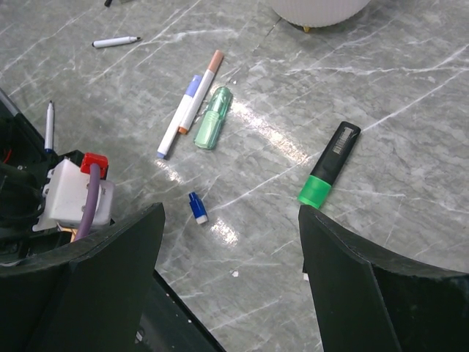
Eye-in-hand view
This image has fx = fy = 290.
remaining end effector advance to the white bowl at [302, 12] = 26.4 cm
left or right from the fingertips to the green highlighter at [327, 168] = right
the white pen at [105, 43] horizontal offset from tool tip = left: 21.2 cm
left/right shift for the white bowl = right: 7.3 cm
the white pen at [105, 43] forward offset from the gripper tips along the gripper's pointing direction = 36.7 cm
